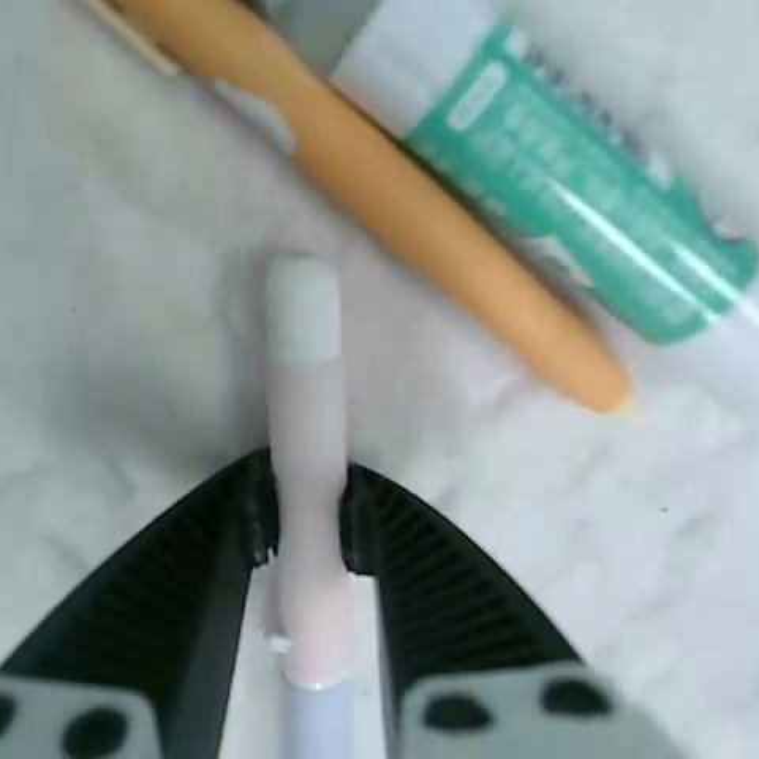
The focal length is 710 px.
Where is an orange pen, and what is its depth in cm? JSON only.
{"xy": [397, 192], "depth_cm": 10.0}
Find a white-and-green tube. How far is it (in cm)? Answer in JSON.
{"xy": [552, 144], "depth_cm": 9.4}
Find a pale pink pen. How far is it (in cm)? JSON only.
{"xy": [302, 364], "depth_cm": 11.2}
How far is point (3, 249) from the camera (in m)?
0.11
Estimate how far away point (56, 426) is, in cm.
11.8
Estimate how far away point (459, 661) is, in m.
0.09
